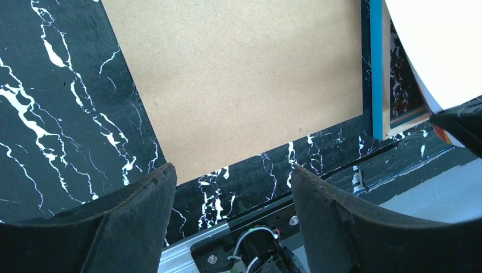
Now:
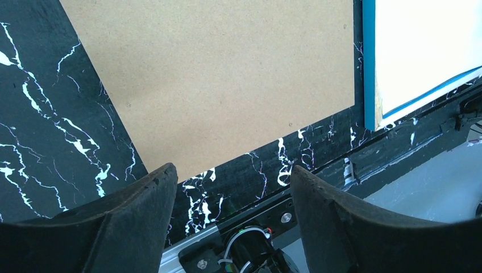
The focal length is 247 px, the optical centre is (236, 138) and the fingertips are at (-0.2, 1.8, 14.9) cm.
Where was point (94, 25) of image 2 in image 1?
[132, 35]
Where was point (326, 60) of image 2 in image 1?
[335, 71]
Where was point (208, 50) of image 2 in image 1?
[227, 59]
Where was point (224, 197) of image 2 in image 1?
[236, 195]
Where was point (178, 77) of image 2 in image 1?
[200, 82]
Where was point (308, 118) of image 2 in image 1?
[318, 124]
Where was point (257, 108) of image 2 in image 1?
[270, 113]
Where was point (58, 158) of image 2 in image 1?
[93, 149]
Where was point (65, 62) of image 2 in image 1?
[106, 65]
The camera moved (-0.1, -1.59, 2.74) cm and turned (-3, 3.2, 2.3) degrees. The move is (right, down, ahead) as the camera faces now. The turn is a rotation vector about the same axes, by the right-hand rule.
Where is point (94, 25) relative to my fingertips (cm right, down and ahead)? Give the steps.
Match in image 1: (132, 35)
Lens distortion: small, but there's too little parallax to triangulate reliably
Depth by eye ≈ 21.2 cm
Right of the camera ≈ -12.4 cm
Down from the camera ≈ -9.9 cm
Offset = (right, down, depth) − fingertips = (-12.4, -9.9, 21.2) − (-0.2, 1.8, 14.9) = (-12.2, -11.7, 6.3) cm
Is that point where the fingertips would close? no
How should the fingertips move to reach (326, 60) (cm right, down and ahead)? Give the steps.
Match in image 1: (335, 71)
Lens distortion: small
With the camera's turn undone = (335, 71) rotated by (3, -3.2, -2.3) degrees = (318, 55)
Shift in x = 318 − 326 = -8 px, too small to triangulate
Depth by eye ≈ 32.0 cm
Right of the camera ≈ 11.8 cm
Down from the camera ≈ -10.3 cm
Offset = (right, down, depth) − fingertips = (11.8, -10.3, 32.0) − (-0.2, 1.8, 14.9) = (12.0, -12.1, 17.1) cm
Is that point where the fingertips would close? no
